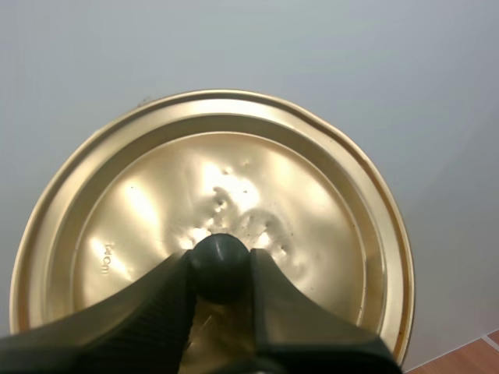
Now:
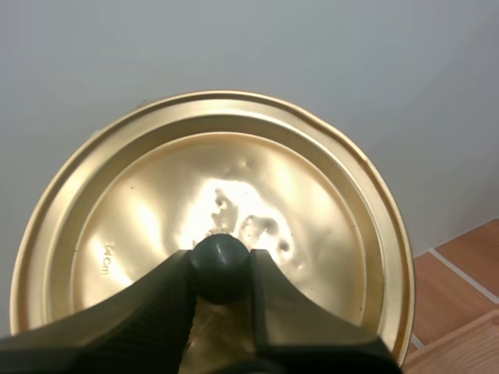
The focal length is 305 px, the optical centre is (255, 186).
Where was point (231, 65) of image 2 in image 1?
hidden
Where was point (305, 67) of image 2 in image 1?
hidden
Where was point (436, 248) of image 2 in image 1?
[490, 335]
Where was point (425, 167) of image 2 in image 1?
[454, 248]
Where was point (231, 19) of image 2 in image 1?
hidden
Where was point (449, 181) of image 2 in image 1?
[485, 262]
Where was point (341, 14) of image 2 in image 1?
[353, 133]
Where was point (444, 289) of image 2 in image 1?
out of view
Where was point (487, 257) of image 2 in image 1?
out of view
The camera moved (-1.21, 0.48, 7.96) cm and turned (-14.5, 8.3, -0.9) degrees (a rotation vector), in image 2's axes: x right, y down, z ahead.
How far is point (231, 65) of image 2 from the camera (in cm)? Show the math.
Same point in image 1: hidden, so can't triangulate
Estimated depth ≈ 27.9 cm
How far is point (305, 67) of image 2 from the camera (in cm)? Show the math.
Same point in image 1: hidden, so can't triangulate
Estimated depth ≈ 30.8 cm
